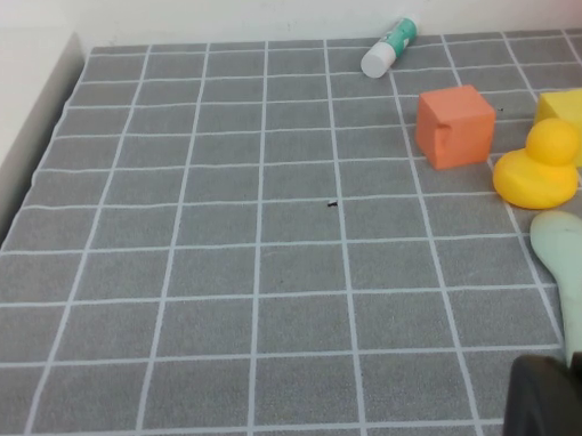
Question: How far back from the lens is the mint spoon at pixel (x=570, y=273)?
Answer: ~37.5 cm

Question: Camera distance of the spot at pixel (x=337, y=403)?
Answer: ~31.7 cm

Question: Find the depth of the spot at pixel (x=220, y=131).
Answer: ~49.9 cm

